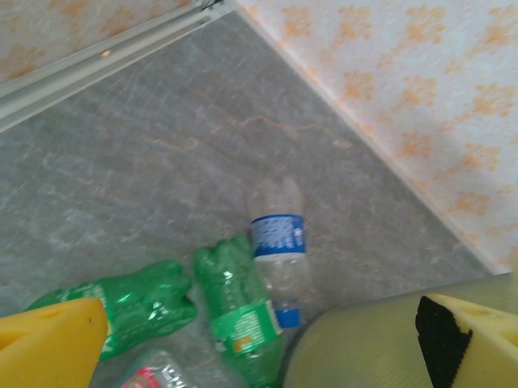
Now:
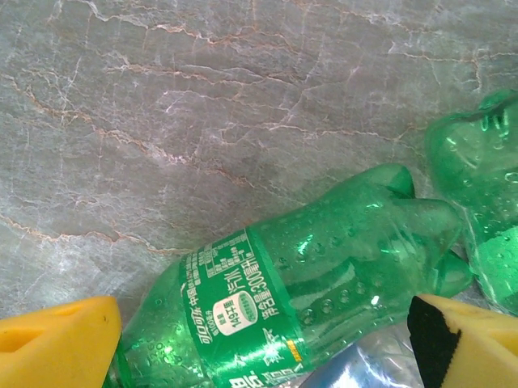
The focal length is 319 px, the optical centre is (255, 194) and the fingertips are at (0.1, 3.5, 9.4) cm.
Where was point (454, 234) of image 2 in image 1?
[188, 288]
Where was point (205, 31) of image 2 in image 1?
[102, 187]
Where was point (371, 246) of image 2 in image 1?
[152, 296]
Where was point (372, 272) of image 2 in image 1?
[150, 308]
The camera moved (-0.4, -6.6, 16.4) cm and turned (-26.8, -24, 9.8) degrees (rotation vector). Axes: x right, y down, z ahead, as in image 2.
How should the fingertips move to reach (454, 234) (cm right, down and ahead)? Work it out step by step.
Same point in image 1: (188, 288)
Lens distortion: small
With the camera's turn undone = (188, 288) rotated by (26.8, 24, -9.8) degrees = (329, 132)
Shift in x = 329 - 454 = -125 px
Pixels from centre = 329 - 255 = 74 px
Depth = (focal length · move right - pixels from centre · move ahead) / shift = (319 · (-0.4) - 74 · 16.4) / (-125) = (-127.6 - 1213.6) / (-125) = -1341.2 / (-125) = 10.7 cm
Right of the camera = (x - centre x) · depth / focal length = (454 - 255) · 10.7 / 319 = 6.7 cm
Down from the camera = (y - centre y) · depth / focal length = (234 - 194) · 10.7 / 319 = 1.3 cm
Offset = (right, down, depth) - fingertips = (6.7, 1.3, 10.7) - (0.1, 3.5, 9.4) = (6.6, -2.2, 1.3) cm
Between the fingers? no
